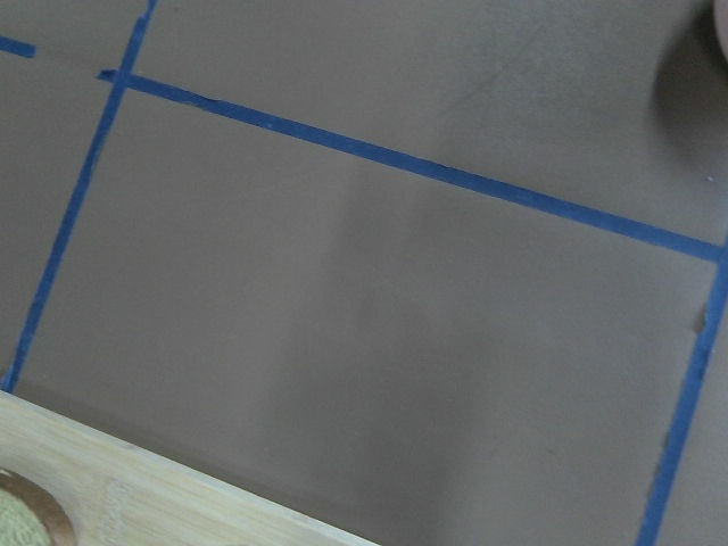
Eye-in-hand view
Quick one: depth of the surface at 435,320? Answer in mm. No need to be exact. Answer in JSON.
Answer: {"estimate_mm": 322}
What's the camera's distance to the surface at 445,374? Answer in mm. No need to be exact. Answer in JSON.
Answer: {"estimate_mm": 318}
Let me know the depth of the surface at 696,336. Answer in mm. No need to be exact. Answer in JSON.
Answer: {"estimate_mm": 302}
